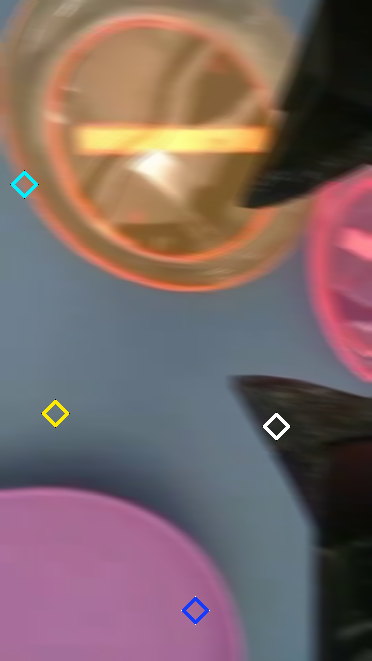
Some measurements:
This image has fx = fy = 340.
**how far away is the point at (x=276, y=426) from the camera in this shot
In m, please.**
0.074 m

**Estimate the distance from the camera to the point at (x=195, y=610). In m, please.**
0.156 m

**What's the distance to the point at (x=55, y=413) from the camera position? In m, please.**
0.151 m

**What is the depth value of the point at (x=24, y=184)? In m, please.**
0.147 m

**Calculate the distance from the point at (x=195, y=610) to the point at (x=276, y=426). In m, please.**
0.138 m

